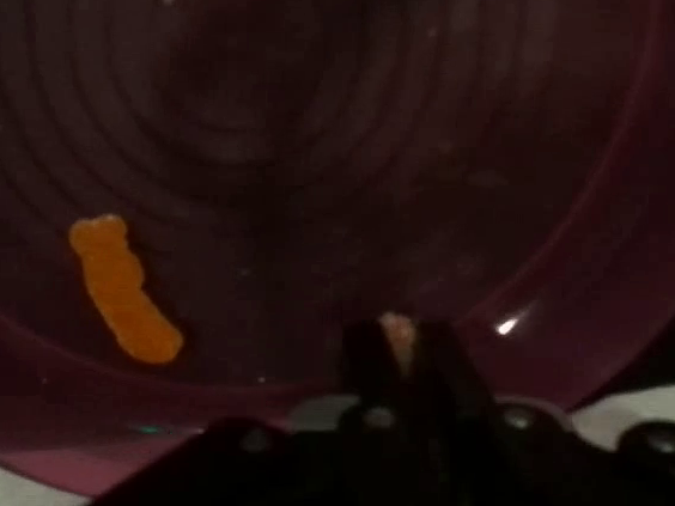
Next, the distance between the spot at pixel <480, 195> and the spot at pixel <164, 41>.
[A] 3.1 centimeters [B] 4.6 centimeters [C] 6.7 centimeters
[C] 6.7 centimeters
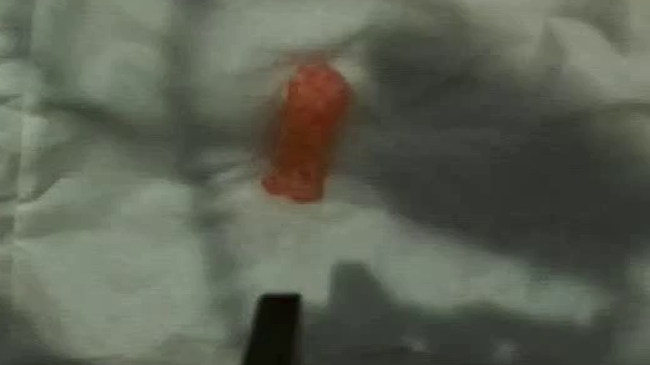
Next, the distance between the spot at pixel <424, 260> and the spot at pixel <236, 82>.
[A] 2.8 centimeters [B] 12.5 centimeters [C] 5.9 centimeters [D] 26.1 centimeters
[C] 5.9 centimeters
